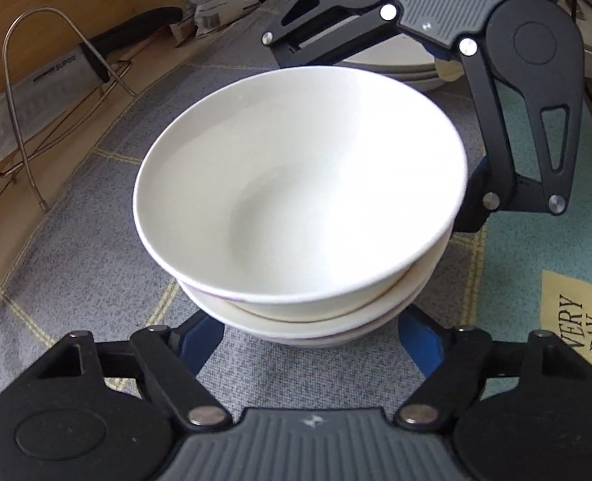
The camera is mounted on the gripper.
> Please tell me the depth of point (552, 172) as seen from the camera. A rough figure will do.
approximately 110 millimetres
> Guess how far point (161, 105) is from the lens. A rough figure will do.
approximately 315 millimetres
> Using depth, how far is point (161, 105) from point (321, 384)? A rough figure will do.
approximately 288 millimetres
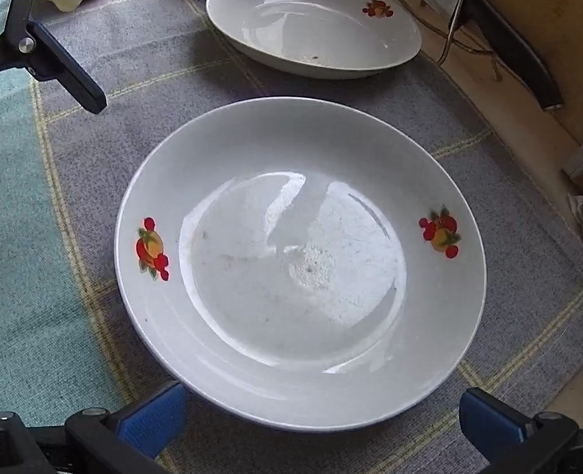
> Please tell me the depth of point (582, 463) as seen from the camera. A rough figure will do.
approximately 67 millimetres
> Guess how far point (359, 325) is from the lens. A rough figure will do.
approximately 208 millimetres
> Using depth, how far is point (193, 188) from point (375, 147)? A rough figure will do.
approximately 108 millimetres
